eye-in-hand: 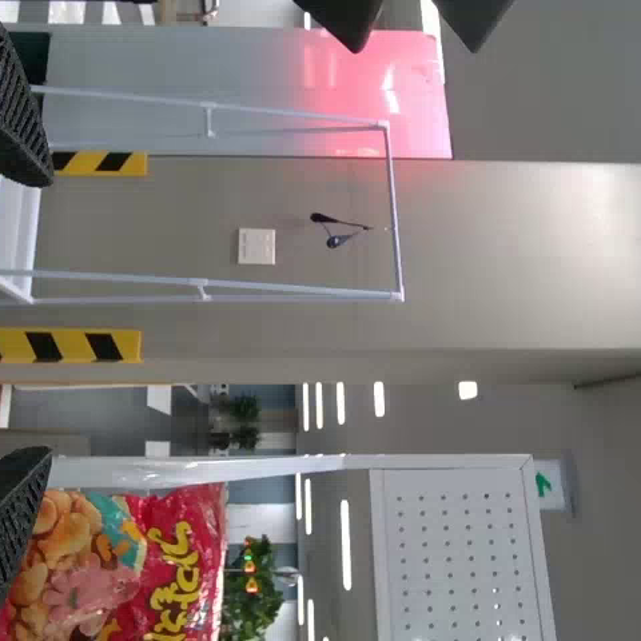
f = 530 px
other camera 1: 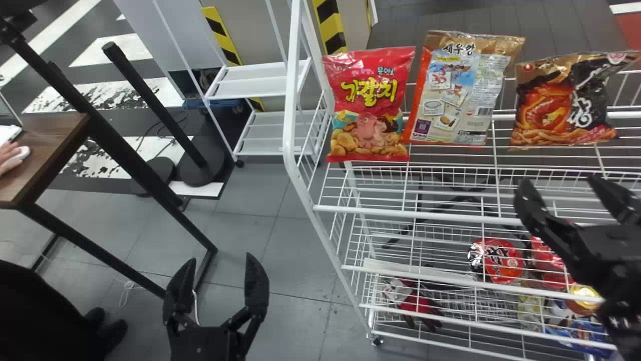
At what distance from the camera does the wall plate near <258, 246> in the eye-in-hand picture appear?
1.72 meters
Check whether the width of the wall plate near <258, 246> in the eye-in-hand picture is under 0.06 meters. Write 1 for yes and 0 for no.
0
